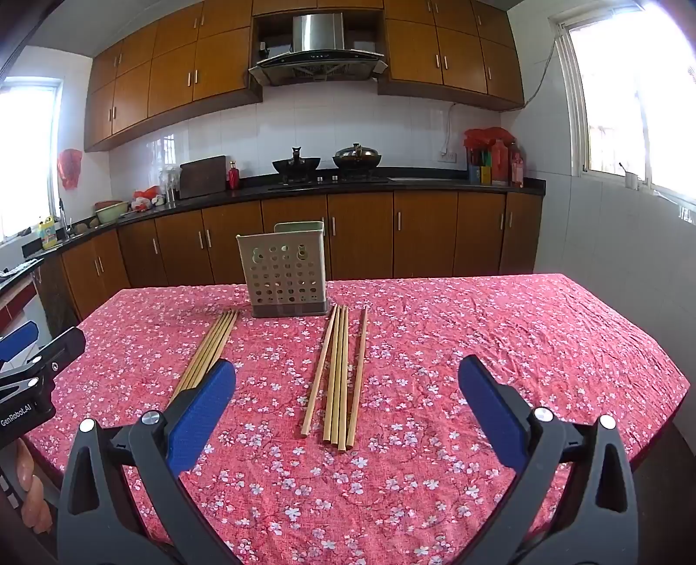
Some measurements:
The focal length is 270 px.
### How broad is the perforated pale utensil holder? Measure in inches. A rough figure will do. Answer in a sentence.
The perforated pale utensil holder has a width of 5 inches.

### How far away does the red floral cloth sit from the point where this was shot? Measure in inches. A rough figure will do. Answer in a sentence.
The red floral cloth lies at roughly 7 inches from the camera.

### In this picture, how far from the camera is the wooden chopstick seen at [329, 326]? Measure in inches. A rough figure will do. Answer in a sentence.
In this image, the depth of the wooden chopstick seen at [329, 326] is roughly 16 inches.

